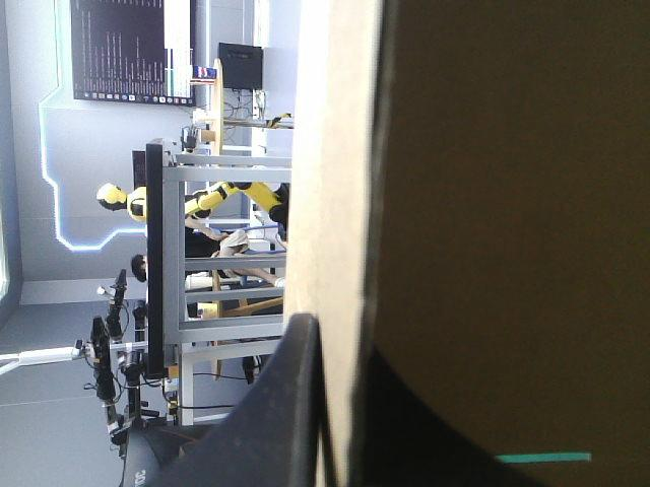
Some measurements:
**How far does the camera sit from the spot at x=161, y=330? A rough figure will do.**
60 cm

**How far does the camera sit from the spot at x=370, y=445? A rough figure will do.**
7 cm

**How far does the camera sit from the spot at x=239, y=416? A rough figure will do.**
8 cm

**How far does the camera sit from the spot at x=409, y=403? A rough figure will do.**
8 cm

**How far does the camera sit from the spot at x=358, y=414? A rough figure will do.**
8 cm

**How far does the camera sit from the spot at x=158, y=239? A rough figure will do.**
57 cm

